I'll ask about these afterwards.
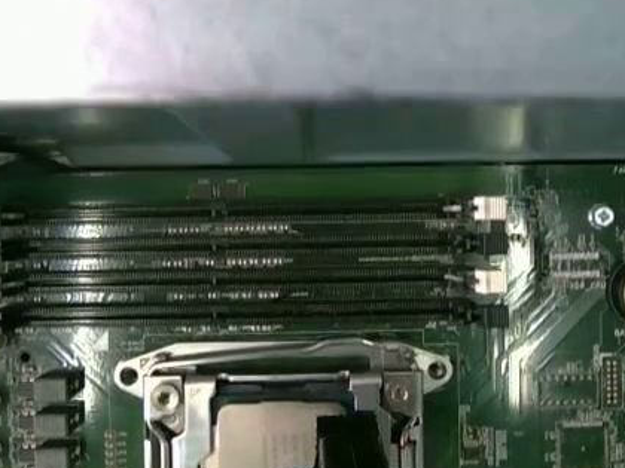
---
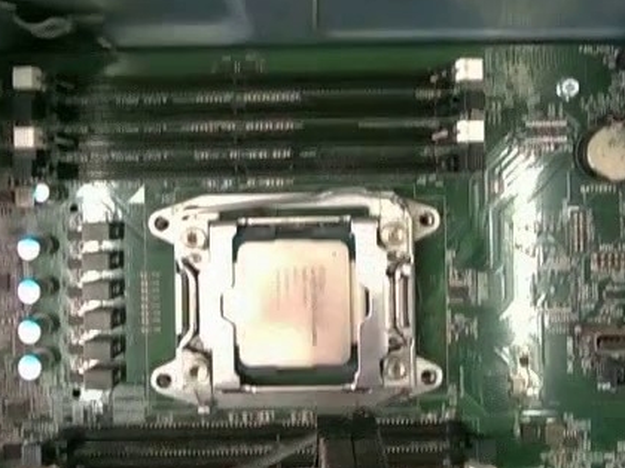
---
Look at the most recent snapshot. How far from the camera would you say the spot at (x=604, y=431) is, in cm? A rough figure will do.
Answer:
21
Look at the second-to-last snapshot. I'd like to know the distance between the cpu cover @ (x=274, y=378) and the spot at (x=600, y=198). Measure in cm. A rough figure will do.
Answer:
11
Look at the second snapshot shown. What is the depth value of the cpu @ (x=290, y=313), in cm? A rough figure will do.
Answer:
20
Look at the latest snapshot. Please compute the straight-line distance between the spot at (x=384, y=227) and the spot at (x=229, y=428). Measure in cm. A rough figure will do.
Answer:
9
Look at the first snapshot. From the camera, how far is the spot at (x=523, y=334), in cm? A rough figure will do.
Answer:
18
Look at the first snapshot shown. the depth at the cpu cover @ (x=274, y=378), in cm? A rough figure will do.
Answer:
18
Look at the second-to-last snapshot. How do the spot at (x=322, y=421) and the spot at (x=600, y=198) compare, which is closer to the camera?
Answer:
spot at (x=322, y=421)
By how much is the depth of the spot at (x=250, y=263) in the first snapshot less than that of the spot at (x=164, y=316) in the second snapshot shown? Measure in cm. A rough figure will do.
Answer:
3
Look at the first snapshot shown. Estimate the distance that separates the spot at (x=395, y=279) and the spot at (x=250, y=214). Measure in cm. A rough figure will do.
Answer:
5
